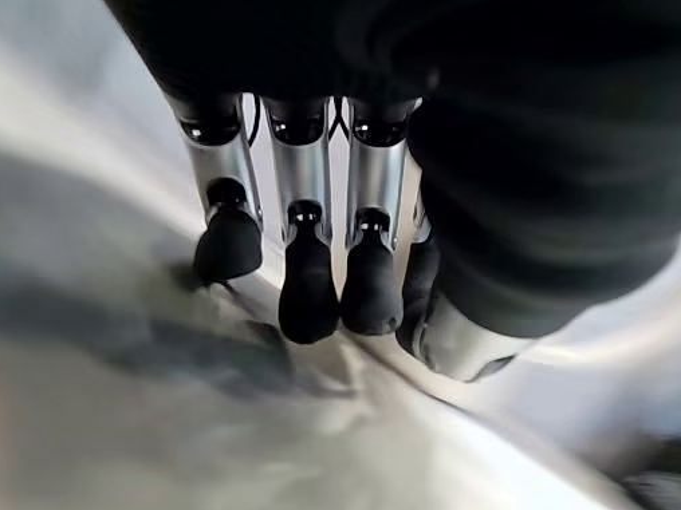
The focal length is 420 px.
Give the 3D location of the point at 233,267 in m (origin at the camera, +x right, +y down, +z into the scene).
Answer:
(-0.034, 0.004, 0.134)

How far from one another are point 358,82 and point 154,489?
0.09 metres

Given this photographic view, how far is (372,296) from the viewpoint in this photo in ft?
0.43

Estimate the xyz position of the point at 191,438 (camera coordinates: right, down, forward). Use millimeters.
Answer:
(-36, 45, 99)

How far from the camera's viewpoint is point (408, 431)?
0.14 metres

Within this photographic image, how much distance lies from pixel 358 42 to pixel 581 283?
54mm

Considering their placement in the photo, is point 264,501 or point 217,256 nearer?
point 264,501

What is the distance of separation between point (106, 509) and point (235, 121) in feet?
0.32

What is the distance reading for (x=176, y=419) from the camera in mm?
102

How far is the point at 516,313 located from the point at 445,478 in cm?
7.2

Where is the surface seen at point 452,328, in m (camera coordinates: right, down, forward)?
(0.029, 0.020, 0.108)

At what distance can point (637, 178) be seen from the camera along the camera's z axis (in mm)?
55

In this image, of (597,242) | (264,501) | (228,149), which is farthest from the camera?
(228,149)

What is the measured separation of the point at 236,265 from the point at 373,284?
0.04m

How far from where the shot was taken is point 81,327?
107 mm

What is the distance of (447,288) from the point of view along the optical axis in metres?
0.10

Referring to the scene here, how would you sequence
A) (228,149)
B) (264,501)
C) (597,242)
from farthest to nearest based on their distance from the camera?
(228,149) → (264,501) → (597,242)

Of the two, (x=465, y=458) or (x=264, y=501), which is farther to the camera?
(x=465, y=458)

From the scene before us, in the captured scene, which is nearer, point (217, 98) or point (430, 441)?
point (217, 98)

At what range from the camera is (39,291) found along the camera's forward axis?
0.11m

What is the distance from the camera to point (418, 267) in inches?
5.08

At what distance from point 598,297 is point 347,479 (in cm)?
7.9

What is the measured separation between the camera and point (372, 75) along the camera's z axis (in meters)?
0.07
